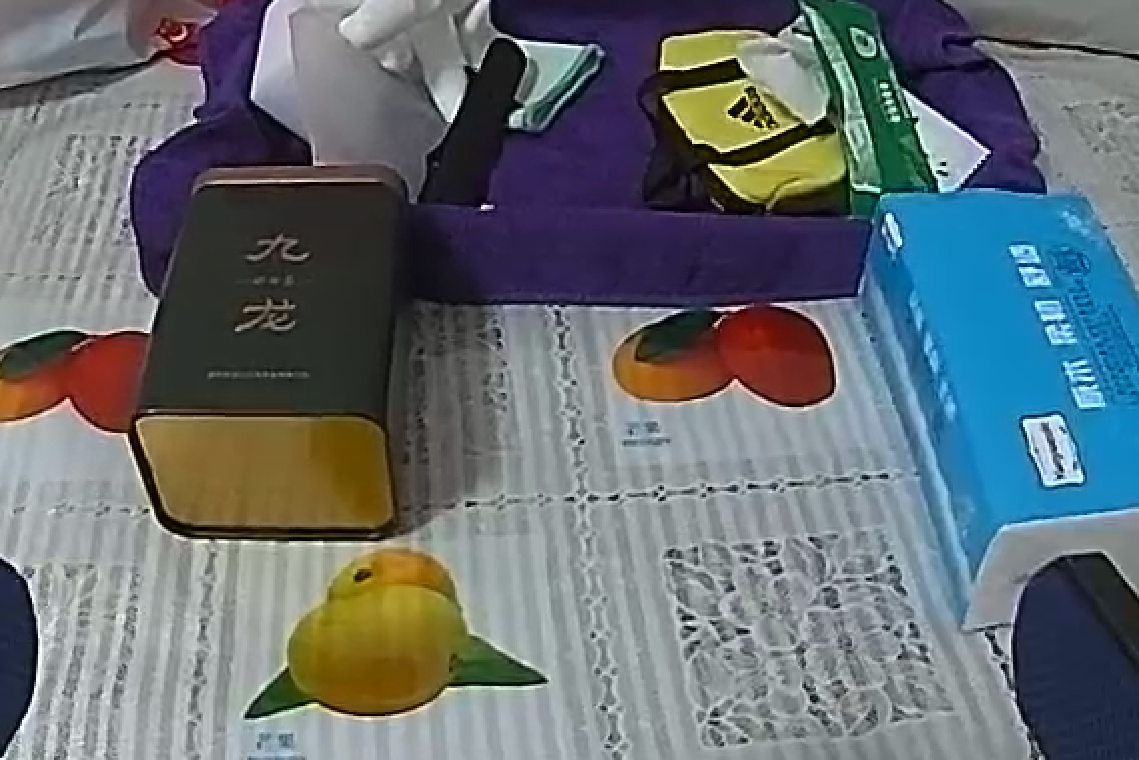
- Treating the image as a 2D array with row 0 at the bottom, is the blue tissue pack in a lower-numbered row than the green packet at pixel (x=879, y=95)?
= yes
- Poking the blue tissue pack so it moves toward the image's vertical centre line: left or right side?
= right
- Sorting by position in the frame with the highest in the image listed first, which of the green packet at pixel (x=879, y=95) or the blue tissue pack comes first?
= the green packet
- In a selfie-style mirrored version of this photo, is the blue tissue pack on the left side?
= yes
